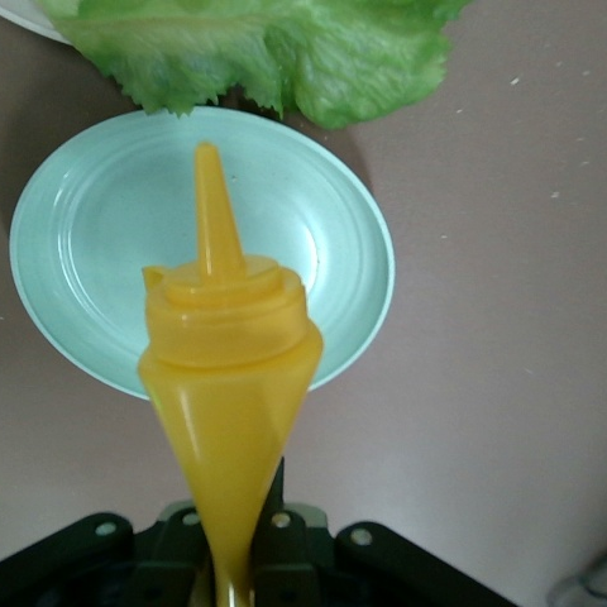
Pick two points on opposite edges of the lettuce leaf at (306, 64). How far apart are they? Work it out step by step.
Physical size ≈ 14.0 cm
Edges: (92, 64), (445, 64)
Apparent size = 445 − 92 = 353 px
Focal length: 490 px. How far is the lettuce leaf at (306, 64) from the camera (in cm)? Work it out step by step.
Distance from the camera = focal length × physical size ÷ apparent size = 490 × 14.0 ÷ 353 = 19.4 cm
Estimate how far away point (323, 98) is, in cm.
20.1
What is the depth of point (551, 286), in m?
0.305
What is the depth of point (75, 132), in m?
0.231
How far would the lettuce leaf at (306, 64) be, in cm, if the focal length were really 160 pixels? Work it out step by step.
Distance from the camera = focal length × physical size ÷ apparent size = 160 × 14.0 ÷ 353 = 6.3 cm
